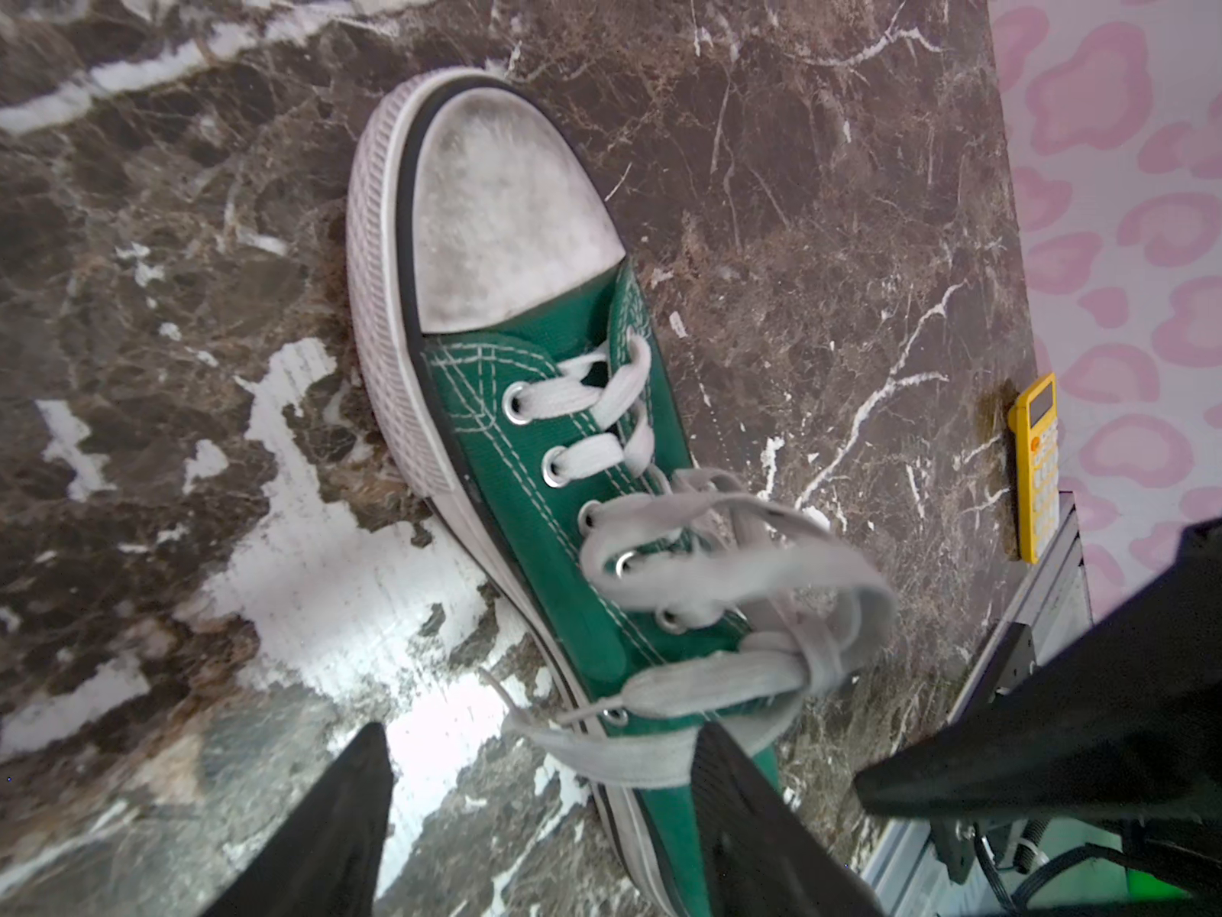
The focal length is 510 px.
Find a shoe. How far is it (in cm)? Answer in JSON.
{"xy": [509, 354], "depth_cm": 11.8}
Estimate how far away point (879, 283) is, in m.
0.309
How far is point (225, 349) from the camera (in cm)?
12.3
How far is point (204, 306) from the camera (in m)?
0.121
